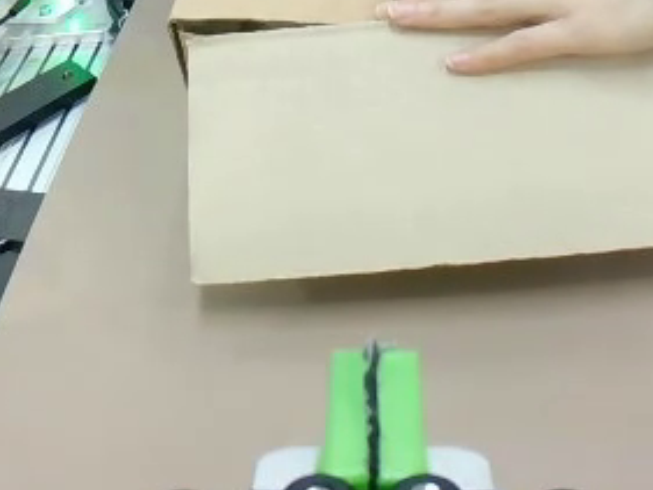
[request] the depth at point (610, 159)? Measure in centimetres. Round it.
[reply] It's roughly 37 centimetres from the lens.
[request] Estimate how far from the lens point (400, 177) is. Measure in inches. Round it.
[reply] About 15 inches from the camera.
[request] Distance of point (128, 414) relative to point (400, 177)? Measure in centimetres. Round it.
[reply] Around 17 centimetres, point to point.
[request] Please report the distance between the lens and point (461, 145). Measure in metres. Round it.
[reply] About 0.38 metres.
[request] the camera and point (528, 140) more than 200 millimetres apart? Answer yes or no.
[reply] yes
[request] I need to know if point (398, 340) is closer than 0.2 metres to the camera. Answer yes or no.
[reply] no
